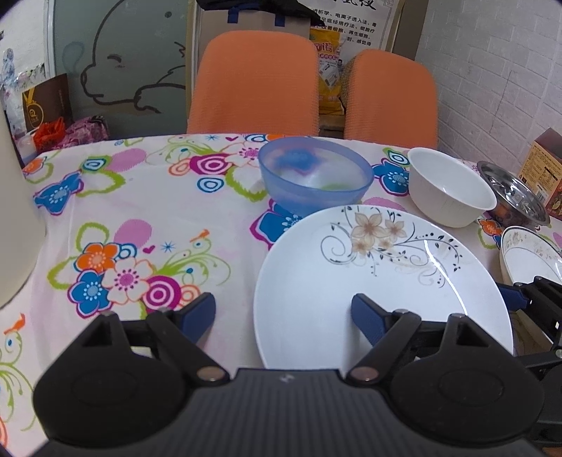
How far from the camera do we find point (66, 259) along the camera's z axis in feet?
0.52

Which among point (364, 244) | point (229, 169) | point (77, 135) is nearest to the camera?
point (364, 244)

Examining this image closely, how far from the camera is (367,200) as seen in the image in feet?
0.87

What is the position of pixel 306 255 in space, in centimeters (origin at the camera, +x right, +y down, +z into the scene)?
(1.1, 1.4, 17.3)

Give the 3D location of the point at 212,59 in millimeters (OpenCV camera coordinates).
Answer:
(-221, -499, 603)

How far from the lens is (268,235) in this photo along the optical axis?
21.0cm

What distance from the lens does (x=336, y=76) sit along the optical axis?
992mm

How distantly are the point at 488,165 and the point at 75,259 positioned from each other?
527 millimetres

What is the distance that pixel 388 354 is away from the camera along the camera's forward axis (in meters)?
0.07

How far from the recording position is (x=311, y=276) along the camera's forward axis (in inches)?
6.58

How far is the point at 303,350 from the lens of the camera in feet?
0.44

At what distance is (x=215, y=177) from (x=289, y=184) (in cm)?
10.7

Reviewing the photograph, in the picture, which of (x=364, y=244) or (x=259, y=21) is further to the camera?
(x=259, y=21)

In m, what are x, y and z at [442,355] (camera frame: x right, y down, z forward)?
(0.045, 0.036, 0.061)

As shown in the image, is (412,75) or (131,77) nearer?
(412,75)

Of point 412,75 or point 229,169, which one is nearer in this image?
point 229,169

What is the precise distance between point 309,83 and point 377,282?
65.3 centimetres

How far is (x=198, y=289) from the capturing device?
0.17m

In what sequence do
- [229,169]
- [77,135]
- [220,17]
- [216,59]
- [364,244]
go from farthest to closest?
[77,135] → [220,17] → [216,59] → [229,169] → [364,244]

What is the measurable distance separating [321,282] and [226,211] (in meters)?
0.11

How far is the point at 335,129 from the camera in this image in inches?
40.81

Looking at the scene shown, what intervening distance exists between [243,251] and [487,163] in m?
0.39

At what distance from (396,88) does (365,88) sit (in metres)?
0.12
